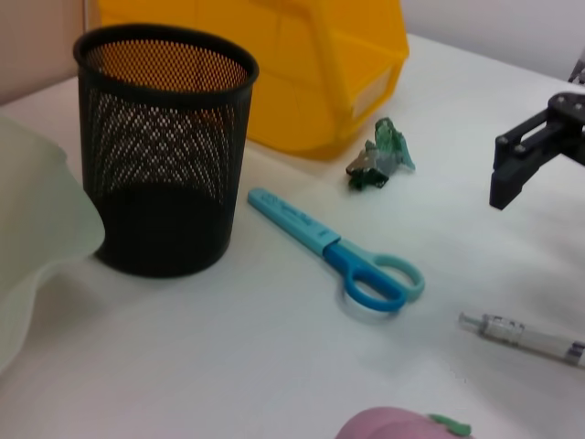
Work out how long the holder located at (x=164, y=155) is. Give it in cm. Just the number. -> 13.0
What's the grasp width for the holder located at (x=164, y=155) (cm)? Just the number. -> 7.6
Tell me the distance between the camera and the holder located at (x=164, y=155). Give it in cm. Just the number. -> 25.0
